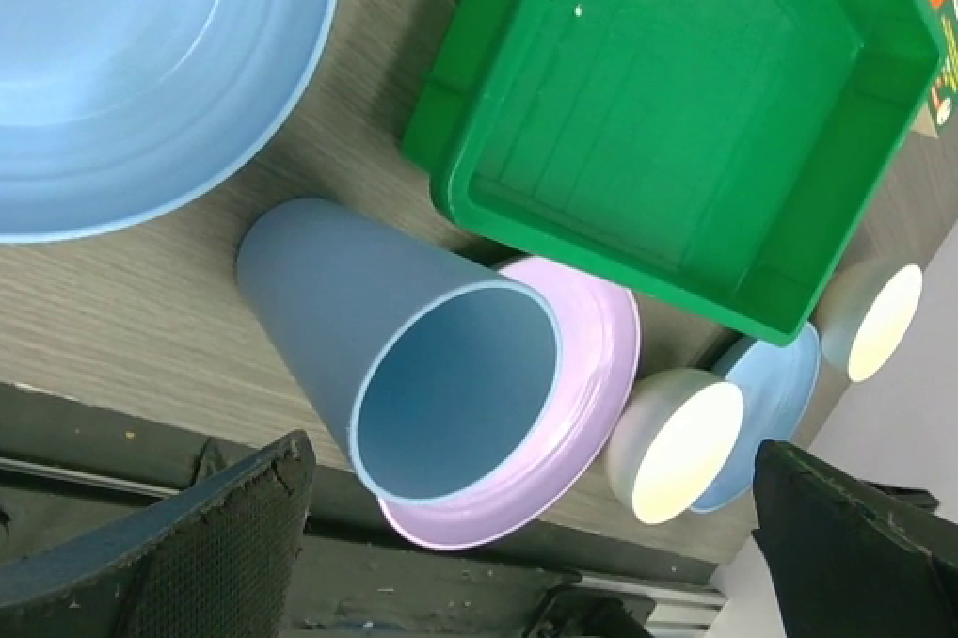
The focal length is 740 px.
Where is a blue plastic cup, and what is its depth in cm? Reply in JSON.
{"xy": [424, 356], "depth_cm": 31.2}
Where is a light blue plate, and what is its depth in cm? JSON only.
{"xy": [778, 377], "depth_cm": 72.6}
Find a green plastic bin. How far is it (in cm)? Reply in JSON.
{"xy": [678, 85], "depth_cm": 44.0}
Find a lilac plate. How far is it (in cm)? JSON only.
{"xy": [595, 309], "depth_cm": 47.0}
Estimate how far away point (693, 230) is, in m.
0.52
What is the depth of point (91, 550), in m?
0.09
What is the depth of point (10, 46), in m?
0.23
